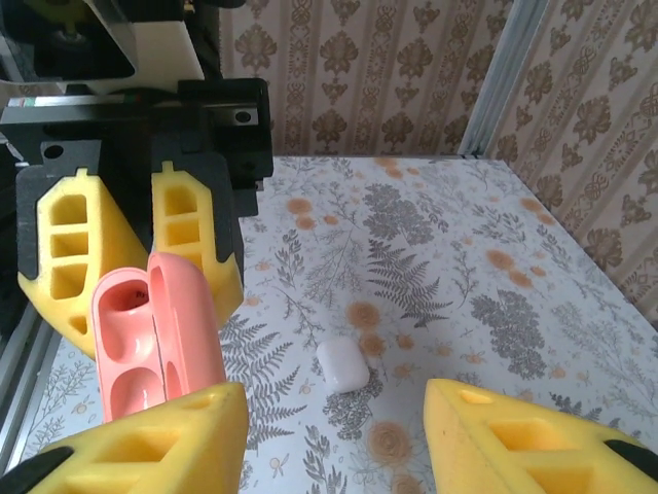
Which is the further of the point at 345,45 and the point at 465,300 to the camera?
the point at 345,45

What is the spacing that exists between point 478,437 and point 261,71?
71.9 cm

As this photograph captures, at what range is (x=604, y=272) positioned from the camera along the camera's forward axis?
59.4cm

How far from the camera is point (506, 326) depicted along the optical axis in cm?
48.8

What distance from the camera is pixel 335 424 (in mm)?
376

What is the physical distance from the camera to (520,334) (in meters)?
0.483

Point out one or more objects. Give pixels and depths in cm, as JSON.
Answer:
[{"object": "white pebble-shaped case", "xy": [341, 365], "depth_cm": 40.0}, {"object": "pink case", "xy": [154, 340], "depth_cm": 12.2}, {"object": "floral tablecloth", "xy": [432, 257], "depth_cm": 56.5}]

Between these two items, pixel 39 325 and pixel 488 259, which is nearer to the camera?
pixel 39 325

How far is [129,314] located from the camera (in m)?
0.128

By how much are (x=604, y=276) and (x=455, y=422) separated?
63.4 centimetres

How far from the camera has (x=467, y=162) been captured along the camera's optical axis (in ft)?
2.574

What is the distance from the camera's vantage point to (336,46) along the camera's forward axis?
68.4cm

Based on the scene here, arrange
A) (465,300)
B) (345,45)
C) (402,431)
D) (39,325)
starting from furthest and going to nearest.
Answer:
(345,45) > (465,300) > (39,325) > (402,431)

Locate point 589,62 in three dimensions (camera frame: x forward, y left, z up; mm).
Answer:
(605, -393, 281)

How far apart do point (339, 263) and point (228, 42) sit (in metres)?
0.410

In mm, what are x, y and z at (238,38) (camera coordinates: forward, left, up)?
(643, 152, 336)

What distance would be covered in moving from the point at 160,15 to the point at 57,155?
63mm

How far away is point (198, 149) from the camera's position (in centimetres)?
14.2
